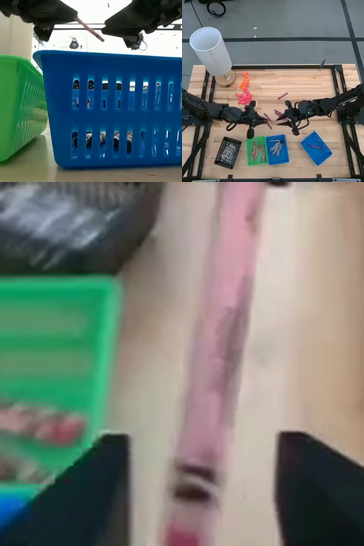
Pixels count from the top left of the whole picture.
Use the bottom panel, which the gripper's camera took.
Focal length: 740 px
The point at x=308, y=222 is at a depth of 454 mm.
From where the picture was taken, the crayon at x=220, y=295 is about 114 mm away.
Comparing how far the point at x=308, y=425 and the point at x=136, y=240 are from the camera, the nearer is the point at x=308, y=425.
A straight line from the crayon at x=220, y=295 to the point at x=308, y=425 would be 235 mm long.
Depth-wise, of the point at x=234, y=320 and the point at x=317, y=272, the nearer is the point at x=234, y=320.
